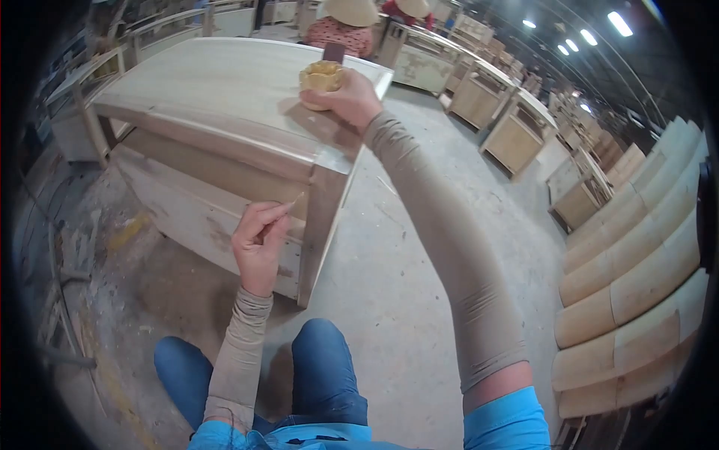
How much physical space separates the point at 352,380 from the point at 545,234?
2032mm

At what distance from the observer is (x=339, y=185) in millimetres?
259

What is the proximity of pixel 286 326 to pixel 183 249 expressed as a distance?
587 mm

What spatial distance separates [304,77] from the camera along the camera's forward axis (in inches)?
10.37

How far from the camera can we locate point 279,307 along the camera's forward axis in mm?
722

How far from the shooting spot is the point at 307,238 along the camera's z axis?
36.6 cm

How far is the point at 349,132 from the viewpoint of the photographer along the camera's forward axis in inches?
11.45

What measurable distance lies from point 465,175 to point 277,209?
5.307 feet

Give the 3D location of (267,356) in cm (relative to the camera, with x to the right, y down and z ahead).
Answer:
(-34.3, 49.4, 64.9)

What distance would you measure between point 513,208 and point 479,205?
51.6cm

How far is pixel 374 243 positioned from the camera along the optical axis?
1086mm

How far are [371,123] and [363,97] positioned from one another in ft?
0.13

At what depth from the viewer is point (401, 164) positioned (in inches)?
9.42

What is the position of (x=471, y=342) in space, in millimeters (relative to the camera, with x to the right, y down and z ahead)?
(107, 125, 186)

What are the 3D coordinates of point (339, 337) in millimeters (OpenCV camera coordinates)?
(-68, 326, 554)

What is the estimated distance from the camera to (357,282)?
950 mm

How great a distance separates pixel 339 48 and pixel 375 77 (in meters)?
0.18

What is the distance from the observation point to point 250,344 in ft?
0.83
